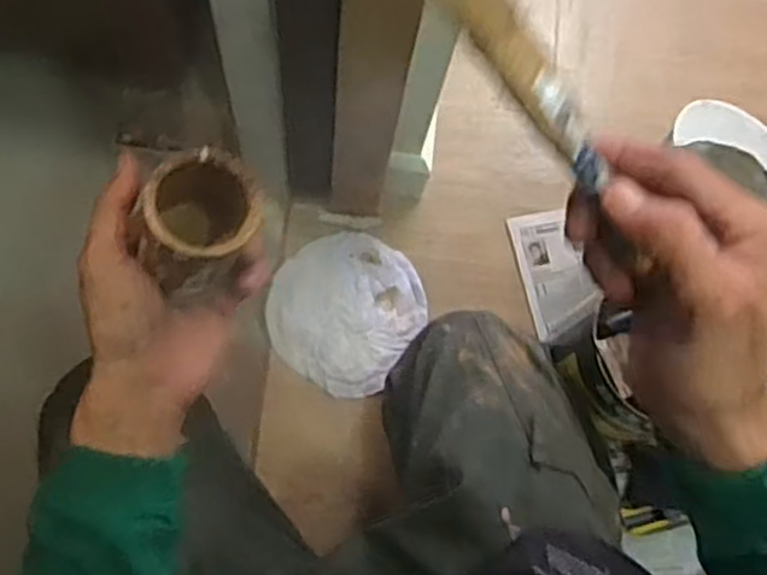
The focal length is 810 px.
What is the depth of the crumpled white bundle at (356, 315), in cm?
95.0
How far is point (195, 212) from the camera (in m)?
0.385
